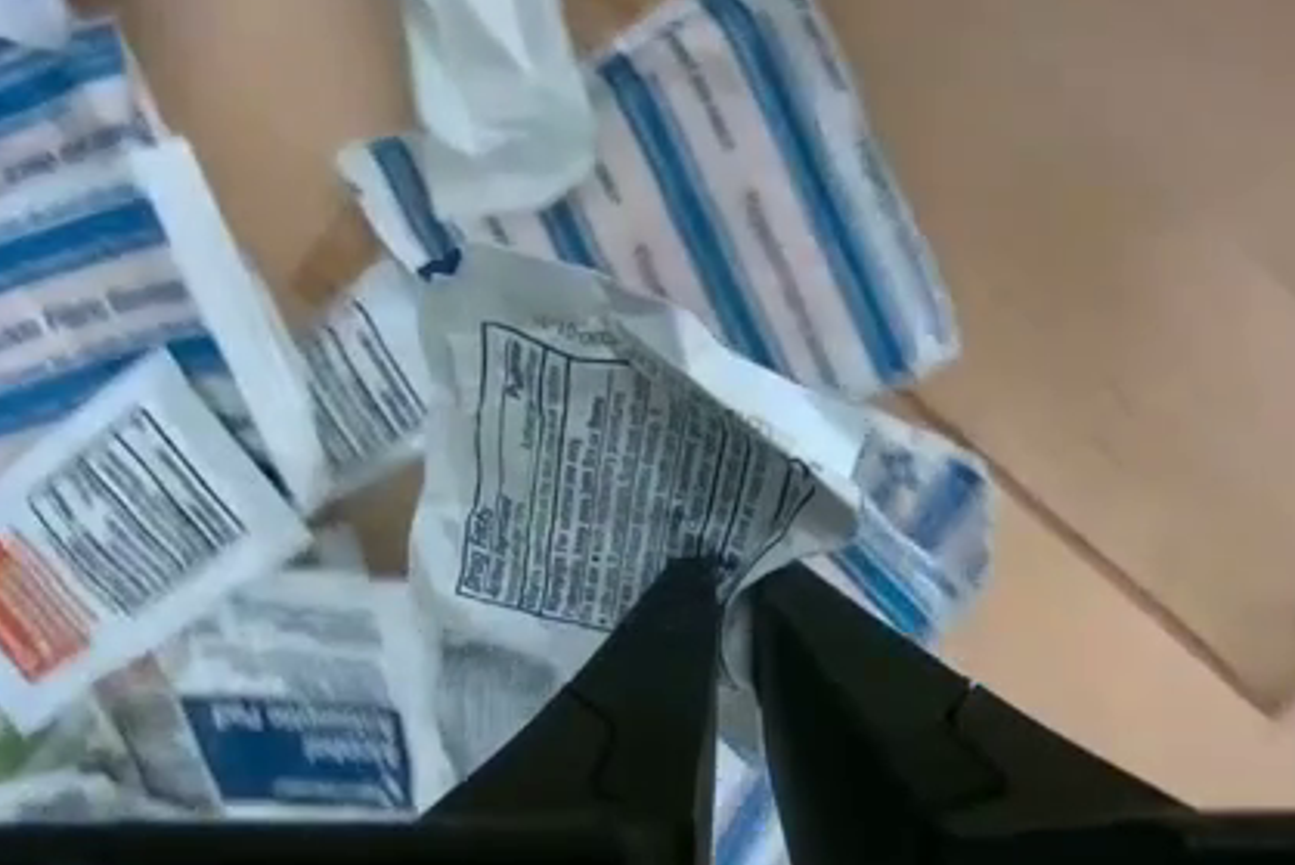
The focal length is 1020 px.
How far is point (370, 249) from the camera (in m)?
0.14
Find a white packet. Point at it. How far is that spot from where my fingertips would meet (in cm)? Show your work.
Where the fingertips would meet: pixel (764, 622), depth: about 10.9 cm
White packet: pixel (131, 522), depth: about 14.6 cm
Ahead = object depth - fingertip depth = 14.6 - 10.9 = 3.7 cm
Right of the fingertips: about -8.8 cm
Down from the fingertips: about -0.8 cm
Distance = sqrt(ahead^2 + right^2 + down^2) = sqrt(3.7^2 + (-8.8)^2 + (-0.8)^2) = 9.6 cm
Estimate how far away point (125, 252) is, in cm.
13.1
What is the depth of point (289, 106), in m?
0.13
